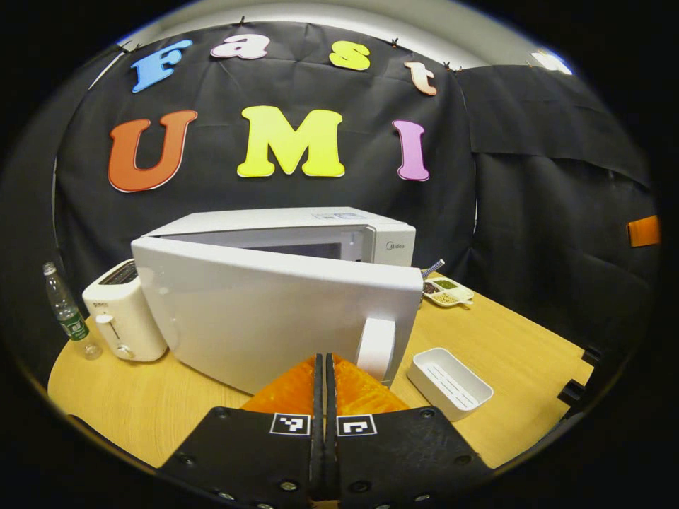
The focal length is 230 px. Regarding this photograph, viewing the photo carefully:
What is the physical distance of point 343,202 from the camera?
2.411 ft

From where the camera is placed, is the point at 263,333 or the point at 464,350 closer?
the point at 263,333

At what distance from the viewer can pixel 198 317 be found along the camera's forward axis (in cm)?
18.2

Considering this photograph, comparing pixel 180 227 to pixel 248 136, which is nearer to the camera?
pixel 180 227

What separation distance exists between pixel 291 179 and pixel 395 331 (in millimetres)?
631

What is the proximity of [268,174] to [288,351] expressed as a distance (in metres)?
0.60

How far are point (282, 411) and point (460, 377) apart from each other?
313 mm

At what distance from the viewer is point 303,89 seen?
1.895 ft

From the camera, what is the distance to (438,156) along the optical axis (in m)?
0.83

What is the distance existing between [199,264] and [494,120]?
1.23m

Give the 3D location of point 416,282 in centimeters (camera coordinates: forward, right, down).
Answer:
(13.3, 4.8, 1.9)

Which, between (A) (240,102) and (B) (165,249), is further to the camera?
(A) (240,102)

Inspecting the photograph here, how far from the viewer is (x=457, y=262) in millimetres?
1007

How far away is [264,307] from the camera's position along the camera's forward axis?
0.515 feet

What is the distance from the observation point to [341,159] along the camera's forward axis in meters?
0.70

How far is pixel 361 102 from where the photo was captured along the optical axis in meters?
0.67

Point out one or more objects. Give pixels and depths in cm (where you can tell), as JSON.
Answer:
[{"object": "empty white tray", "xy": [450, 382], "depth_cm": 26.6}, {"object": "white toaster", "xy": [122, 318]}, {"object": "white handle", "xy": [375, 348], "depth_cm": 12.2}, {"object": "white microwave", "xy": [334, 225], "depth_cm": 30.7}, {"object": "plastic bottle", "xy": [66, 311]}]

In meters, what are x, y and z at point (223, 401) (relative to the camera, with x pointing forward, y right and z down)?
(0.219, -0.160, 0.232)
